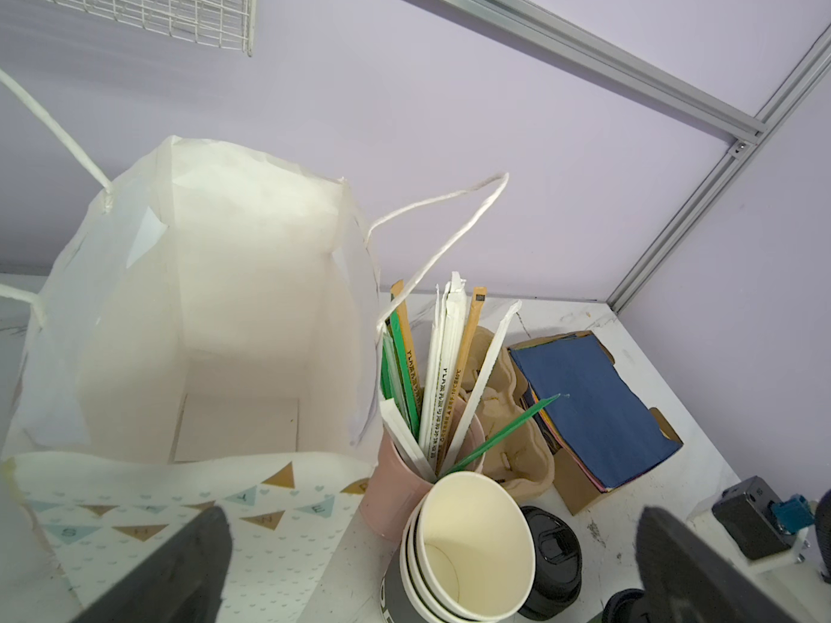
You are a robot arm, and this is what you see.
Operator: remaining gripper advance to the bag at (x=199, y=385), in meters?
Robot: Around 0.272 meters forward.
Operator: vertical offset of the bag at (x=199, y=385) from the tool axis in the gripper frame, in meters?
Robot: It's 0.171 meters down.
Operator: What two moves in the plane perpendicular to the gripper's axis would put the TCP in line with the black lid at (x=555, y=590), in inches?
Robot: Move 4.3 inches right and 12.2 inches down.
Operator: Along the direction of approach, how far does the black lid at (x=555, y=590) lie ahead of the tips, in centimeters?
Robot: 16.1 centimeters or so.
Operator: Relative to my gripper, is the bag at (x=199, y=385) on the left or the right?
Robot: Left.
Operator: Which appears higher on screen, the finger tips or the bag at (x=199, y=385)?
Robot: The bag at (x=199, y=385) is higher in the 2D image.
